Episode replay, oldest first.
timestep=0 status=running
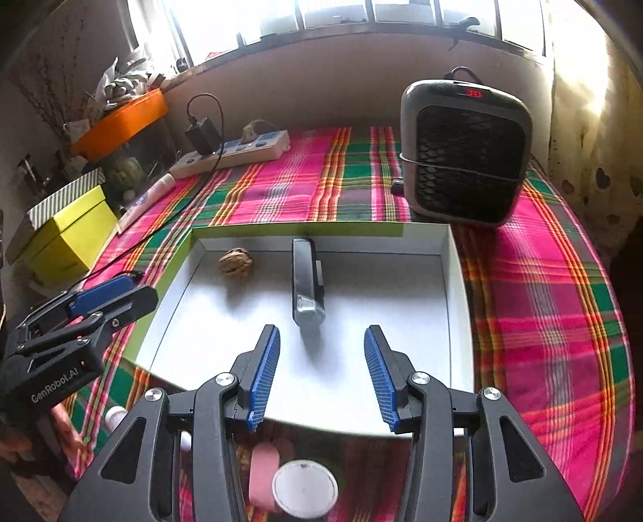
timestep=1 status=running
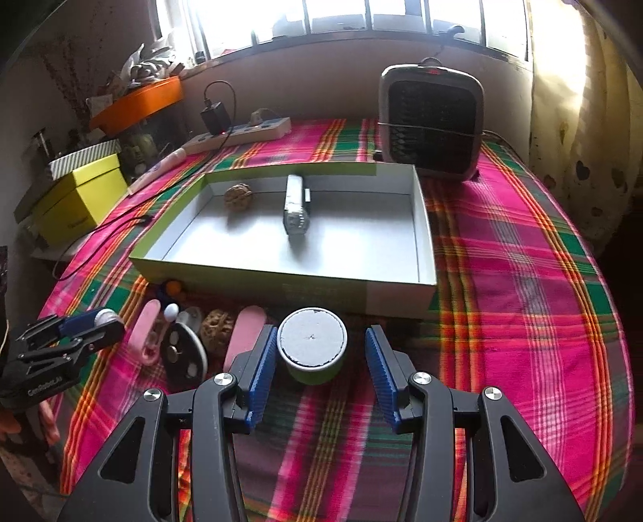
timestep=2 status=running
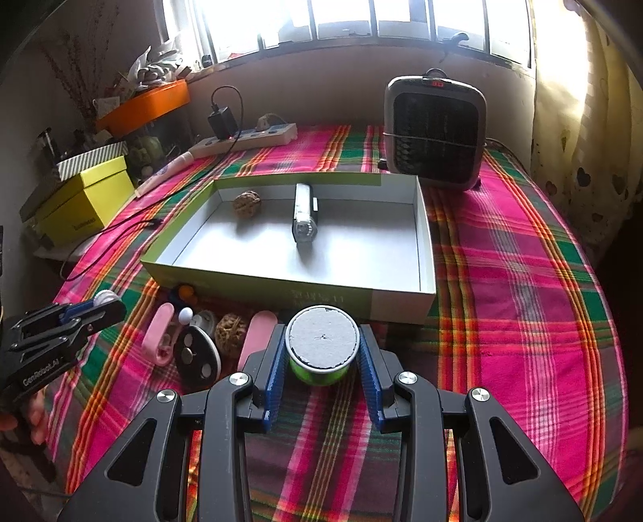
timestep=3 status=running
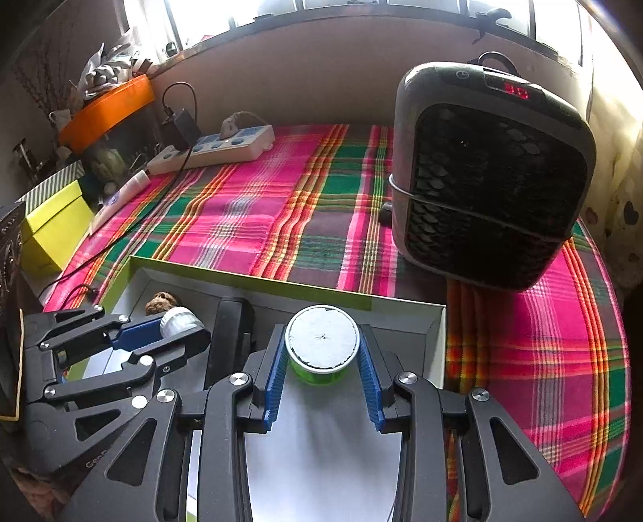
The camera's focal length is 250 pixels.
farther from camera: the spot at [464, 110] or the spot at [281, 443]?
spot at [281, 443]
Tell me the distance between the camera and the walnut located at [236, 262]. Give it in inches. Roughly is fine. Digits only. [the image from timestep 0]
8
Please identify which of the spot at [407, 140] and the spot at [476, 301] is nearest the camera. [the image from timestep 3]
spot at [407, 140]
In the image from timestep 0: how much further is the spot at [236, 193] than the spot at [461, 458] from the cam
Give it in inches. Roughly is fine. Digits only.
9
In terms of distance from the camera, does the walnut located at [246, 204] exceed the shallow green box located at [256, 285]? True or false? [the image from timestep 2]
True.
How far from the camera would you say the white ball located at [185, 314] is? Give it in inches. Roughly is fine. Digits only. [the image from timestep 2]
6
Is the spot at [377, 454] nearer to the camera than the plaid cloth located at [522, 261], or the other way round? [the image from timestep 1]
spot at [377, 454]
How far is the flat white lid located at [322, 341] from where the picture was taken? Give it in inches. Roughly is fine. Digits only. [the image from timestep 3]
4
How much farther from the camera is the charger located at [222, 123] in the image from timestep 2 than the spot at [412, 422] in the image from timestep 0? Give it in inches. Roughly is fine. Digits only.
14
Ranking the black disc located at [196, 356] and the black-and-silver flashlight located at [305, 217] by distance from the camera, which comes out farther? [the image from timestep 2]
black-and-silver flashlight
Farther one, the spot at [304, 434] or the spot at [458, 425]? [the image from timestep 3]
spot at [304, 434]
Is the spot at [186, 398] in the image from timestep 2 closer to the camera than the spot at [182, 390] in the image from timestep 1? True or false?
True.
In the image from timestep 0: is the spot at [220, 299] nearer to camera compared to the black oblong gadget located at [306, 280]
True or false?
False.
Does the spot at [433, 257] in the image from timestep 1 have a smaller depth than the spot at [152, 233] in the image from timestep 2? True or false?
True.
